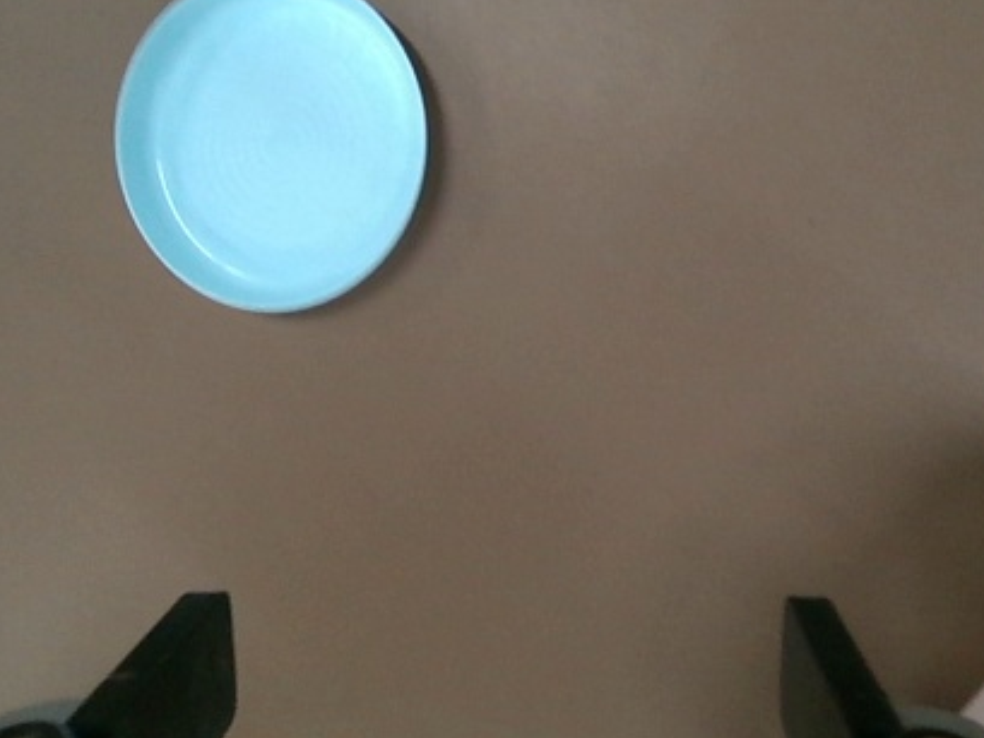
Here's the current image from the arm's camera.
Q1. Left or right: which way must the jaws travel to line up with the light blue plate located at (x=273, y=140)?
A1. Left.

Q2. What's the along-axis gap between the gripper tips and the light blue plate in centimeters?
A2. 36.8 cm.

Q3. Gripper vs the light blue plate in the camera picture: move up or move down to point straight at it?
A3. Up.

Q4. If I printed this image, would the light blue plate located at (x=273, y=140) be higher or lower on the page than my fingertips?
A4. Higher.

